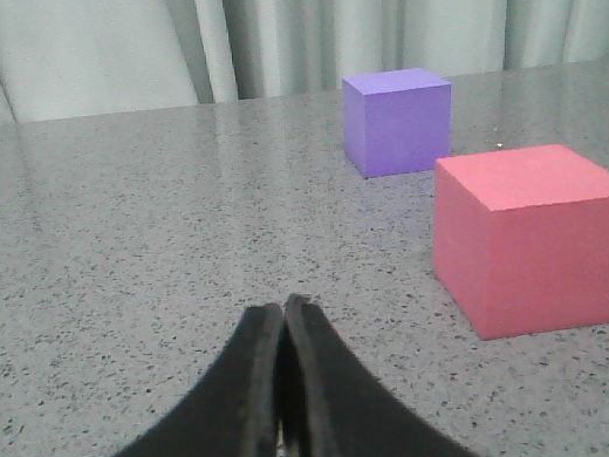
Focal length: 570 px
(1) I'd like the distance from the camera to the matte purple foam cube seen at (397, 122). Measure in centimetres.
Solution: 38.8 centimetres.
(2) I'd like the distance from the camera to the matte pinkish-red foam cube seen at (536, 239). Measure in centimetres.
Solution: 22.2 centimetres.
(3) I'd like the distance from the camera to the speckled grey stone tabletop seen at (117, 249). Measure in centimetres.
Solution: 33.3 centimetres.
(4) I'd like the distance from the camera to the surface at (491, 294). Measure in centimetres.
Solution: 23.1 centimetres.
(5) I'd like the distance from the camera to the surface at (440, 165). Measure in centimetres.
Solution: 26.1 centimetres.
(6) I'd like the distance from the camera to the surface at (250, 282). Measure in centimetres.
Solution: 29.0 centimetres.
